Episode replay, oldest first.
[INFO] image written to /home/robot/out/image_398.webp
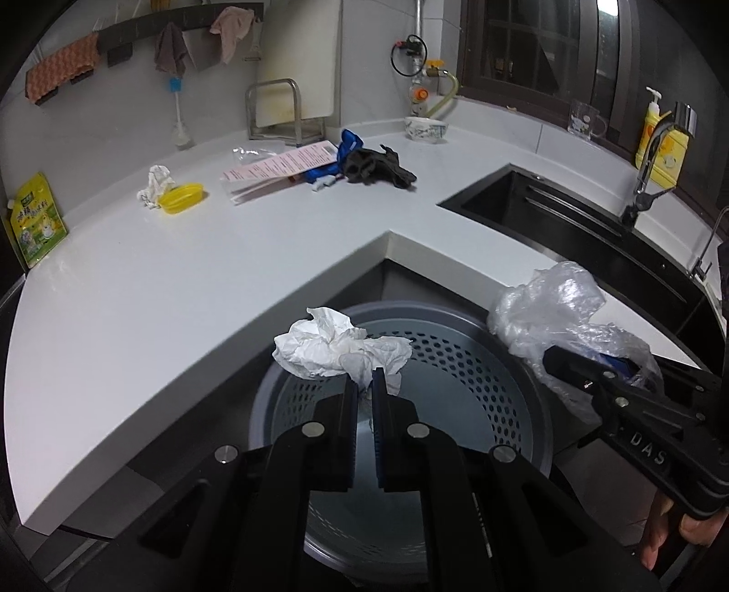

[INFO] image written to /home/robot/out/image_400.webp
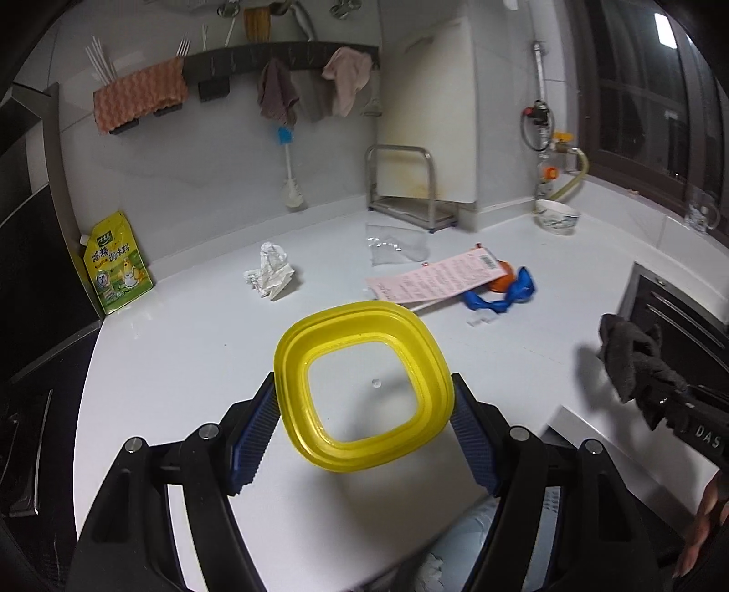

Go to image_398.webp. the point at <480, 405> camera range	12.0 in
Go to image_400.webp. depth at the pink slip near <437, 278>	12.9 in
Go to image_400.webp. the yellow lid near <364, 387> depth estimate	9.7 in
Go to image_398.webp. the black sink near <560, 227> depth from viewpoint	20.7 in
